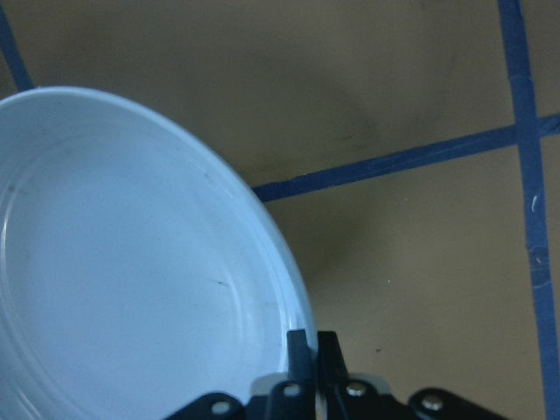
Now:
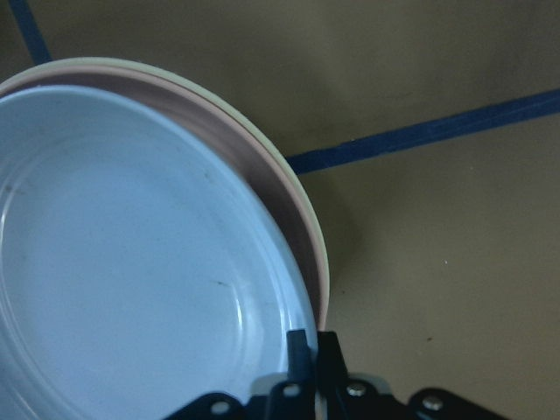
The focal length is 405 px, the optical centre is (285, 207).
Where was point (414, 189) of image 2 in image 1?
[358, 217]
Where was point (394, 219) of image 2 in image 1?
[342, 243]
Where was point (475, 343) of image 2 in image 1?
[417, 353]
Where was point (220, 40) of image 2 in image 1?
[190, 88]
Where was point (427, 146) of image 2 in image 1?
[368, 180]
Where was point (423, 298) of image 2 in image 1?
[370, 313]
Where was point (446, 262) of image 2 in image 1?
[389, 280]
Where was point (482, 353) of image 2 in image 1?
[424, 363]
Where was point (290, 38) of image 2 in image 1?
[249, 88]
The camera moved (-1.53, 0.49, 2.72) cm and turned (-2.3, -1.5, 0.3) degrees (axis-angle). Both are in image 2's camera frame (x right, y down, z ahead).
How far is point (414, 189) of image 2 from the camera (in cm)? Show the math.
Match in image 1: (358, 217)
Lens distortion: small
Without the rotation = (358, 217) rotated by (2.3, 1.5, -0.3) degrees = (369, 200)
Disparity in x = 369 - 414 = -45 px
Pixels from centre = 369 - 285 = 84 px
Depth = (focal length * move right - pixels from centre * move ahead) / disparity = (405 * (-1.53) - 84 * 2.72) / (-45) = (-619.65 - 228.48) / (-45) = -848.13 / (-45) = 18.8 cm
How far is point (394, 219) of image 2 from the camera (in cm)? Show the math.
Match in image 1: (342, 243)
Lens distortion: small
Without the rotation = (342, 243) rotated by (2.3, 1.5, -0.3) degrees = (353, 226)
Disparity in x = 353 - 394 = -41 px
Pixels from centre = 353 - 285 = 68 px
Depth = (focal length * move right - pixels from centre * move ahead) / disparity = (405 * (-1.53) - 68 * 2.72) / (-41) = (-619.65 - 184.96) / (-41) = -804.61 / (-41) = 19.6 cm
